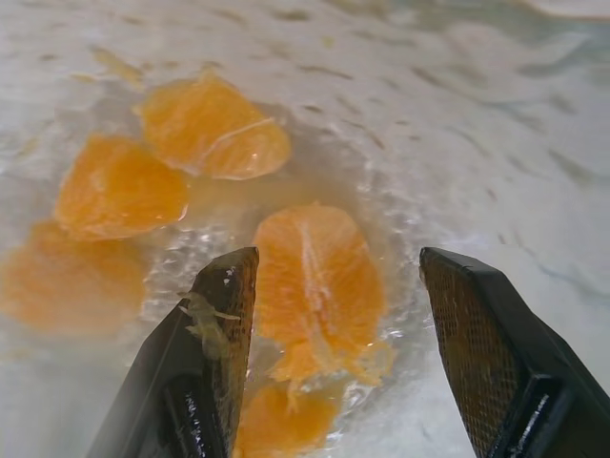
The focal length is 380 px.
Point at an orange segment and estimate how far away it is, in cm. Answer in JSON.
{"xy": [119, 193], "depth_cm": 9.5}
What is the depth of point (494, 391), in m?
0.068
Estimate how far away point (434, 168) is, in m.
0.119
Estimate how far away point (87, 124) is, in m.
0.114
